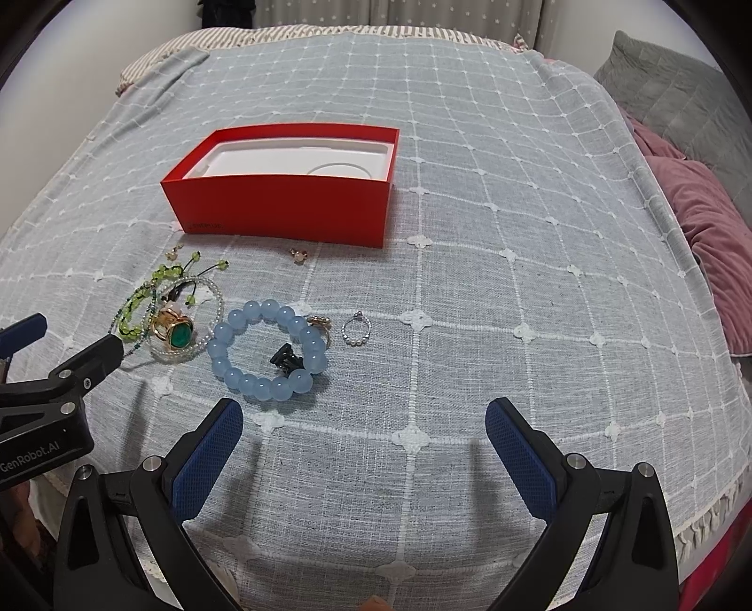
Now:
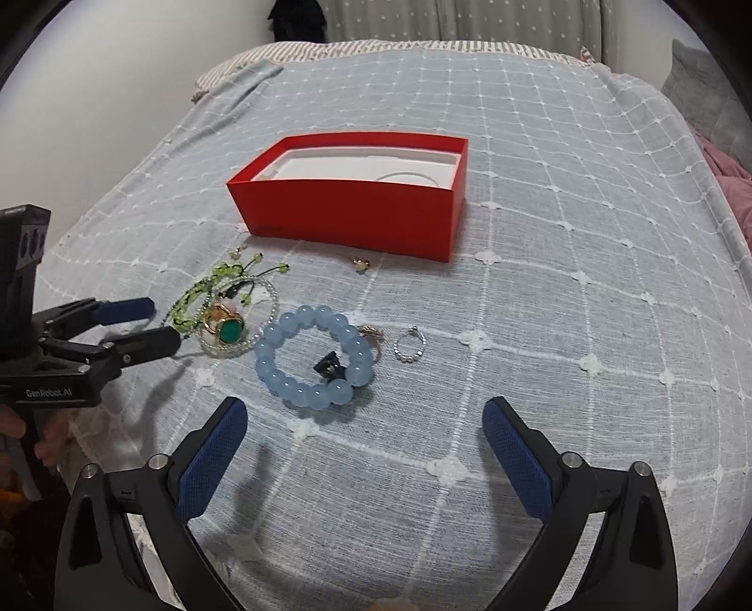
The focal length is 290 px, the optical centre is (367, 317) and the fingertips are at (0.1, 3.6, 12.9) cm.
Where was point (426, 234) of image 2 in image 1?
[361, 224]
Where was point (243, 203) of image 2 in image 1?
[177, 202]
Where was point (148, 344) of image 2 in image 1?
[100, 361]
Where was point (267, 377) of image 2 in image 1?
[225, 376]
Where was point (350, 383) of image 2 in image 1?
[309, 371]
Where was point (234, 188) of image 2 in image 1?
[168, 187]
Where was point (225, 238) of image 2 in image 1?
[160, 239]
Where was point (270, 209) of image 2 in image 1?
[205, 206]
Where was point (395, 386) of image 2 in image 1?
[349, 369]
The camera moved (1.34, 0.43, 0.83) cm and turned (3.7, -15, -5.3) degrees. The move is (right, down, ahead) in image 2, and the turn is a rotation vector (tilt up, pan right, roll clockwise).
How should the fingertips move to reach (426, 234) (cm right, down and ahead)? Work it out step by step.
Match in image 1: (361, 224)
Lens distortion: too large to triangulate
Depth by eye: about 18.1 cm
Right of the camera: about 3.8 cm
Down from the camera: about -5.4 cm
Offset = (right, down, depth) - fingertips = (3.8, -5.4, 18.1) - (0.1, 3.6, 12.9) = (3.7, -9.0, 5.2) cm
If I closed now, would that point be between the fingertips? no
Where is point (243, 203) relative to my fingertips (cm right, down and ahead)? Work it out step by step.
Match in image 1: (177, 202)
Lens distortion: too large to triangulate
Depth by eye: about 21.7 cm
Right of the camera: about -10.5 cm
Down from the camera: about -9.7 cm
Offset = (right, down, depth) - fingertips = (-10.5, -9.7, 21.7) - (0.1, 3.6, 12.9) = (-10.6, -13.3, 8.8) cm
If I closed now, would that point be between the fingertips? no
